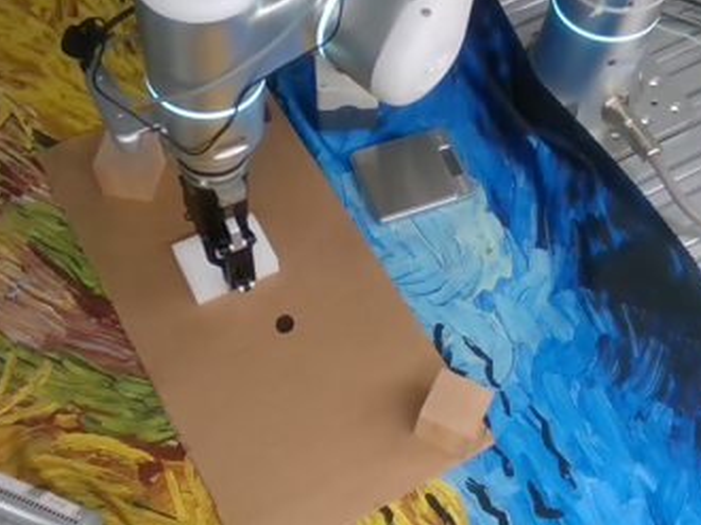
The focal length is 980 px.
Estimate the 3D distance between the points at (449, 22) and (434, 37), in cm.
1.6
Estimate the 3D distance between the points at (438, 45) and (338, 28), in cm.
8.0
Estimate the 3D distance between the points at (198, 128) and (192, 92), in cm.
5.2
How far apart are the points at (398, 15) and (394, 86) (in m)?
0.055
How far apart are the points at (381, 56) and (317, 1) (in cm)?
6.6
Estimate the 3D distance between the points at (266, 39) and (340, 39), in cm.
5.8
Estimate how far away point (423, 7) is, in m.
0.726
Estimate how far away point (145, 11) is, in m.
0.724
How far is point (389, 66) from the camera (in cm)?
75.3
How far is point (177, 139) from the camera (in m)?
0.841
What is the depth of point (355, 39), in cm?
76.1
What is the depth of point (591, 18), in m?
1.065
